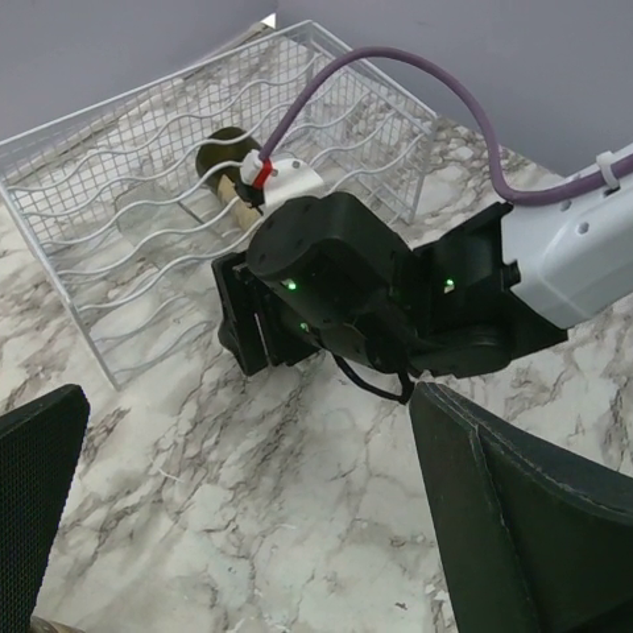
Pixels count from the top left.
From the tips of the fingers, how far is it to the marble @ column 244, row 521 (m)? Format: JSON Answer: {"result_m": 0.354}
